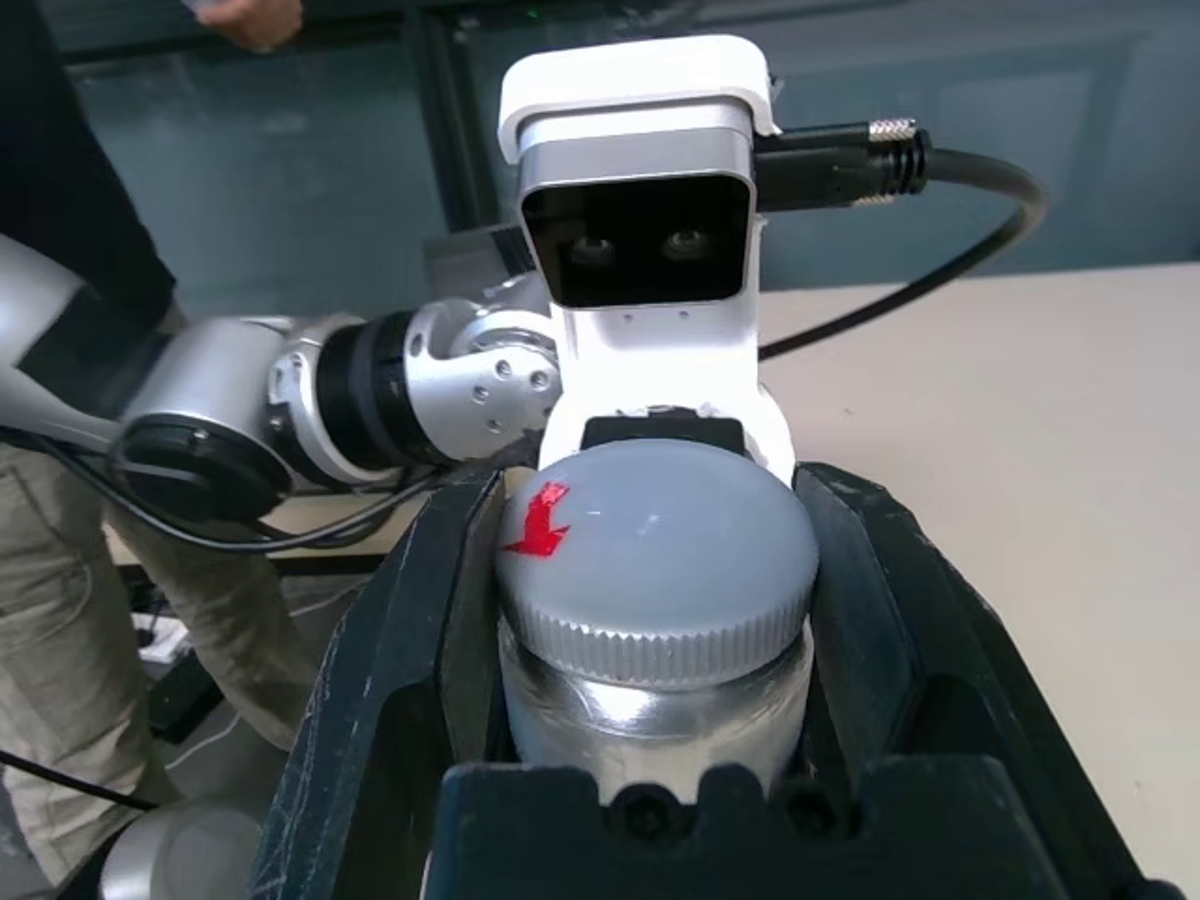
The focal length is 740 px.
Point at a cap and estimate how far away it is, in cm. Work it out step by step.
Location: (659, 544)
Edge pixels: (499, 539), (810, 588)
Apparent span = sqrt((810 - 499)^2 + (588 - 539)^2) = 315 px
True span ≈ 4.9 cm
Distance from the camera = focal length * true span / apparent span = 740 * 4.9 / 315 = 11.5 cm
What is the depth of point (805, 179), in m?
0.152
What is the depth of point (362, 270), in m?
1.104
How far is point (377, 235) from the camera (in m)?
1.070
